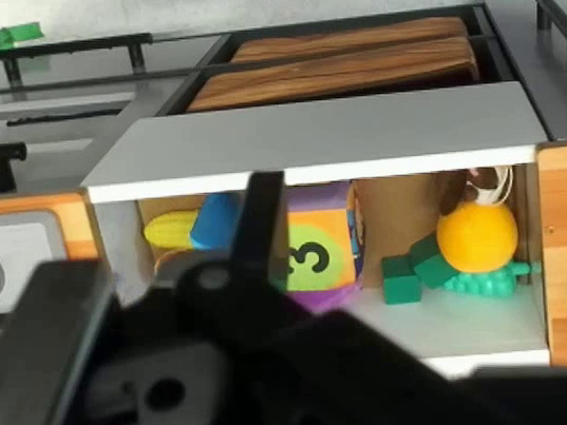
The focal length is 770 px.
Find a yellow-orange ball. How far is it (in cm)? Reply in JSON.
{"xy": [476, 232], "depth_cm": 60.9}
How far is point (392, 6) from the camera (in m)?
1.07
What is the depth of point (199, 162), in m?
0.60
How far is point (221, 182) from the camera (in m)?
0.57
